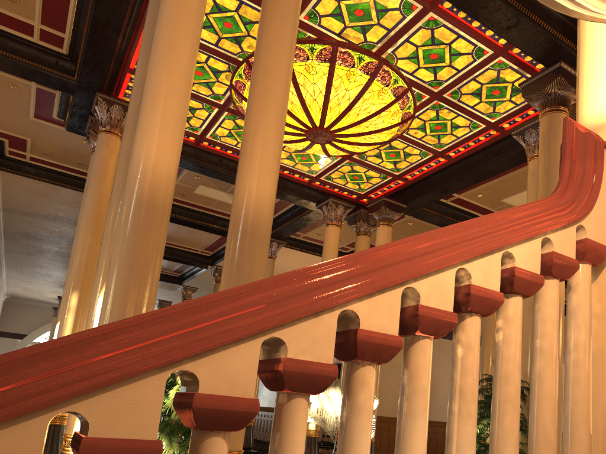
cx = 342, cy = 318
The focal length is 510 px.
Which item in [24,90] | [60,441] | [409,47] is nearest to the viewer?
[409,47]

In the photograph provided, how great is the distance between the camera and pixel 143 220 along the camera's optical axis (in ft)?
12.0

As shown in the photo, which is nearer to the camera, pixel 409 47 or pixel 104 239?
pixel 104 239

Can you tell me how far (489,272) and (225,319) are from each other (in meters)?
0.58

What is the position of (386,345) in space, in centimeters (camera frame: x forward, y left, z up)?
(90, -8, -5)

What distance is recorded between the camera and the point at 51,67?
7.71 metres

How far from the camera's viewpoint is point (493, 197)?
36.9 ft

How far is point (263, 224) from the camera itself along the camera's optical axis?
164 inches

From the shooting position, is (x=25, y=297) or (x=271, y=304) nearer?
(x=271, y=304)

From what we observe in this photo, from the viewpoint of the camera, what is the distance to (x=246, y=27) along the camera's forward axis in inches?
269

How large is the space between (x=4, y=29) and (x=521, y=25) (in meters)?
7.01

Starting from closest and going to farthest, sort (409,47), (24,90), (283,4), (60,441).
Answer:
(283,4)
(409,47)
(60,441)
(24,90)

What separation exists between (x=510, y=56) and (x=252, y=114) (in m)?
4.33

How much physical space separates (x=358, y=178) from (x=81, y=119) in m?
5.26

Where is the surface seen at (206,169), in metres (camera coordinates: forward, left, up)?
(10.41, 2.82, 3.02)

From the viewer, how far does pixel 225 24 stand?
268 inches

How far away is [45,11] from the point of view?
688cm

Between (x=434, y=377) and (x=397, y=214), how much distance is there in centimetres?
695

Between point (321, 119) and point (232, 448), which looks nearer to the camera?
point (232, 448)

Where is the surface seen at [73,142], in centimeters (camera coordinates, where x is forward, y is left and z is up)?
(1043, 552, 357)

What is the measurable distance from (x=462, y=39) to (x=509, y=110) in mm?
1794

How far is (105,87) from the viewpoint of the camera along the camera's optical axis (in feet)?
26.3

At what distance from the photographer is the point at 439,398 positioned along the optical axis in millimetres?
16486
